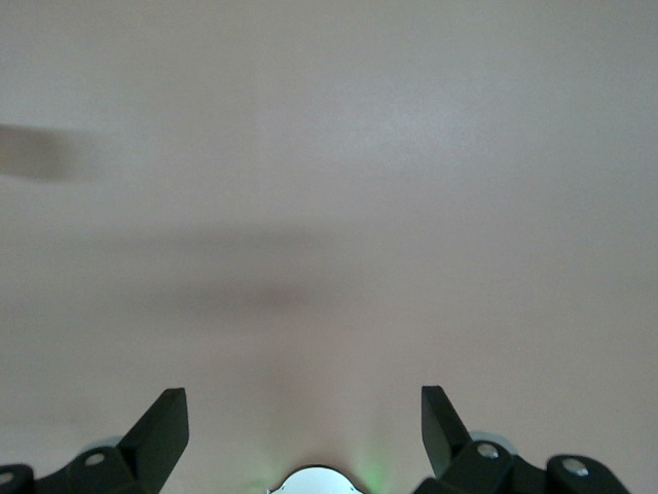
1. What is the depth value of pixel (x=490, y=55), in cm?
Its depth is about 57.5 centimetres.
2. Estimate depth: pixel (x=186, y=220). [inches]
24.9 inches, roughly.
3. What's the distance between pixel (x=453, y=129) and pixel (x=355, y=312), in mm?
~325 millimetres
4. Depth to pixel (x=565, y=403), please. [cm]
68.1 centimetres from the camera.
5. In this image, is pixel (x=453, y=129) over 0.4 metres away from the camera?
Yes.
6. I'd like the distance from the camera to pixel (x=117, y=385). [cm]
The depth is 69.1 centimetres.
